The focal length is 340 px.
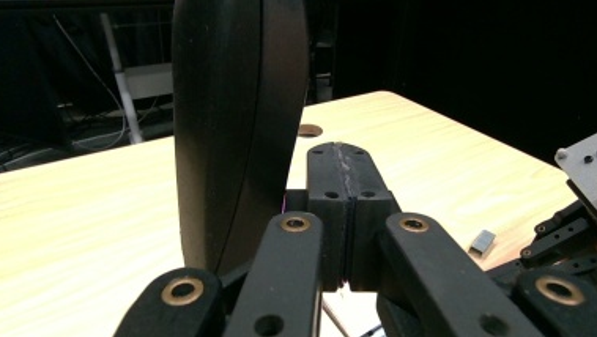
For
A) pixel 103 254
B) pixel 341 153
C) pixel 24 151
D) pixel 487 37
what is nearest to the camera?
pixel 341 153

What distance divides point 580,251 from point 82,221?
0.455 meters

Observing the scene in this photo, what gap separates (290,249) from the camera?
0.068 meters

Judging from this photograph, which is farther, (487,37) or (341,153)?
(487,37)

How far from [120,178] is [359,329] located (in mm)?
339

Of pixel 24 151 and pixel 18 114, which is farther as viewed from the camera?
pixel 24 151

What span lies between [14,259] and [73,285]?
7.5cm

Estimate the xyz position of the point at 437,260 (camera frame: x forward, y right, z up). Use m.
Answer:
(0.063, 0.026, -0.017)

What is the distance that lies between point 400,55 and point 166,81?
1.067 m

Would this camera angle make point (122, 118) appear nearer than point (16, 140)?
No

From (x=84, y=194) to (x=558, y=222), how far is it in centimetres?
47.3

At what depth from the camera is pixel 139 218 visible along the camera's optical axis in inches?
14.73

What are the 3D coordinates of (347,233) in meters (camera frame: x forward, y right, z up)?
(0.088, 0.013, -0.017)

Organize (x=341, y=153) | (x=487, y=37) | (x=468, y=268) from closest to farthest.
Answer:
(x=468, y=268) → (x=341, y=153) → (x=487, y=37)

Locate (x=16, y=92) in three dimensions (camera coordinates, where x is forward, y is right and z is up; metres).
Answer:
(1.385, -1.116, 0.303)

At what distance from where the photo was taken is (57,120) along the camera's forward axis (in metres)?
1.380

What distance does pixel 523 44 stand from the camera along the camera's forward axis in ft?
3.191

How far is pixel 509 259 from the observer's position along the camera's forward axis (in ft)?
1.077

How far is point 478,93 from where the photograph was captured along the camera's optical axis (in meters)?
1.138

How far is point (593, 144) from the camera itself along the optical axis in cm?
20.3

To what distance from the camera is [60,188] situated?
41.6 centimetres

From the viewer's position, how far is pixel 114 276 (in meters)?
0.308
